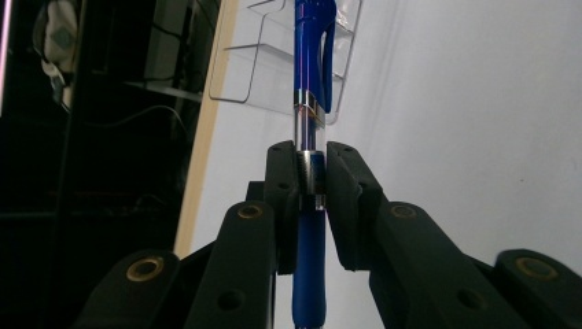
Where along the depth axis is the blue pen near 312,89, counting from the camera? 4.0 inches.
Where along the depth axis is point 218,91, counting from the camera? 18.5 inches.
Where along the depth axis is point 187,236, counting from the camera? 20.6 inches.
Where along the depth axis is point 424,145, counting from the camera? 8.7 inches.
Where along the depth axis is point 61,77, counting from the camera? 36.5 inches.
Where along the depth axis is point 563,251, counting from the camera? 6.4 inches.
